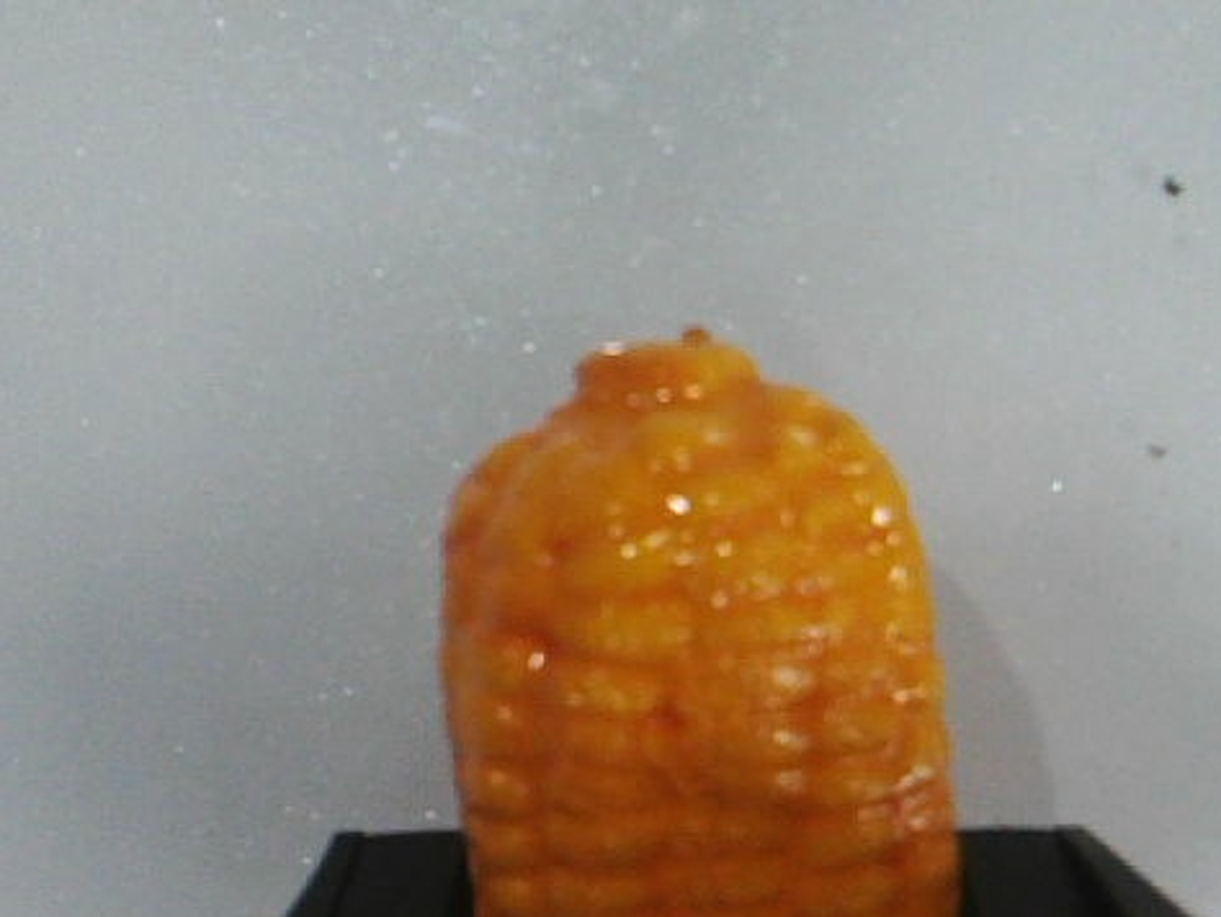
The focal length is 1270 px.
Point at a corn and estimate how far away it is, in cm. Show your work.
Position in the image: (689, 663)
Opposite edges: (468, 811), (945, 772)
Size in pixels = √((945 - 468)² + (811 - 772)²) = 479 px
Actual size ≈ 3.6 cm
Depth = focal length × actual size / size in pixels = 1270 × 3.6 / 479 = 9.5 cm
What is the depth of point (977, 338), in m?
0.134
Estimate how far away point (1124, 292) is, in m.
0.132
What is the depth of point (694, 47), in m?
0.136
